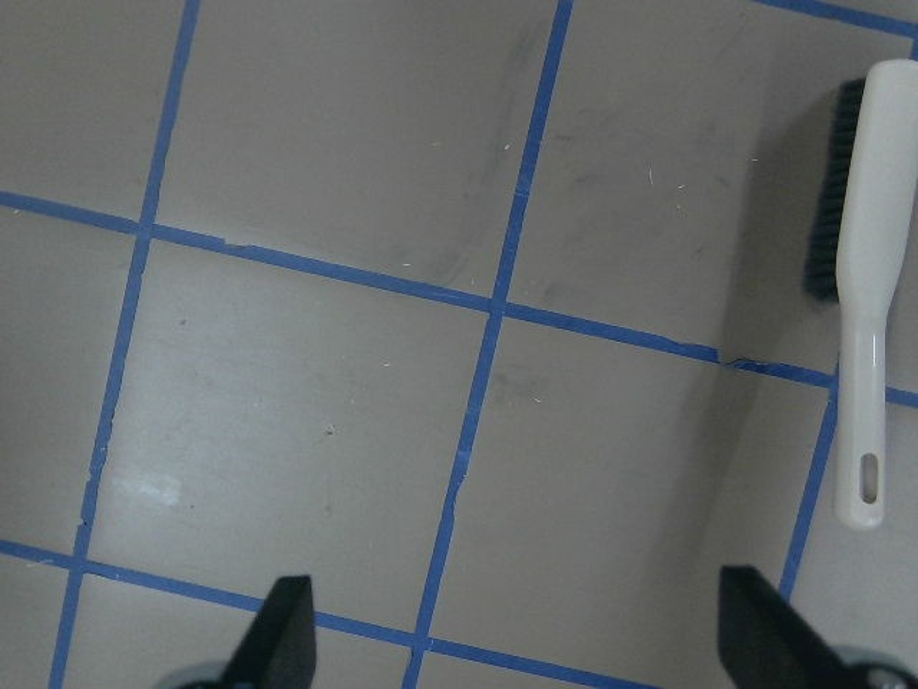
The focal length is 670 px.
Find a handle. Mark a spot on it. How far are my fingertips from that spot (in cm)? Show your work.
Where the fingertips would meet: pixel (511, 586), depth ~ 16.0 cm
Handle: pixel (858, 458), depth ~ 37.0 cm
Forward = object depth - fingertip depth = 37.0 - 16.0 = 21.0 cm
Right of the fingertips ~ 20.9 cm
Down from the fingertips ~ 0.4 cm
Straight-line distance = sqrt(forward**2 + right**2 + down**2) = sqrt(21.0**2 + 20.9**2 + 0.4**2) = 29.6 cm
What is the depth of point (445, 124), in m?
0.444
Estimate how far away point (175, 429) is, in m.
0.457
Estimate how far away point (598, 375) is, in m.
0.452
